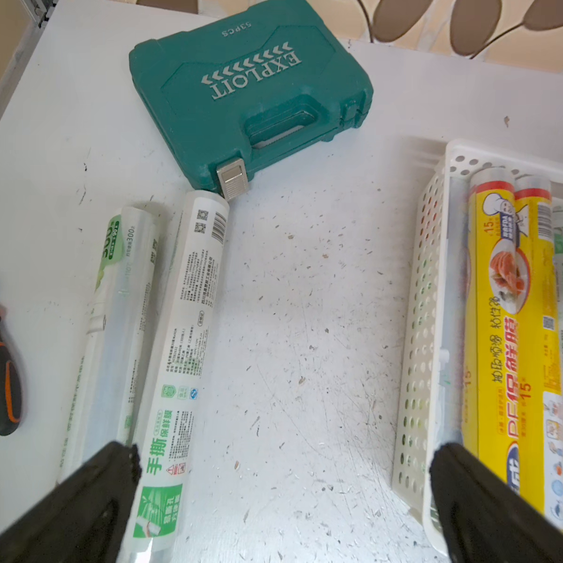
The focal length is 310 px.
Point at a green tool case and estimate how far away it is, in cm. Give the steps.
Location: (249, 93)
Edges: (161, 134), (335, 37)
Span in pixels = sqrt((335 - 161)^2 + (134 - 37)^2) = 199 px
Actual span ≈ 24.3 cm
Depth = focal length * actual span / span in pixels = 310 * 24.3 / 199 = 37.9 cm
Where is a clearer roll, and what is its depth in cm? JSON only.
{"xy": [116, 311], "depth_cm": 28.0}
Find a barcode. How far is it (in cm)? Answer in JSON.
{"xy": [218, 227], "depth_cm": 31.8}
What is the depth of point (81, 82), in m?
0.413
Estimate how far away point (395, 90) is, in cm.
45.3
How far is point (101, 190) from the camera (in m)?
0.366
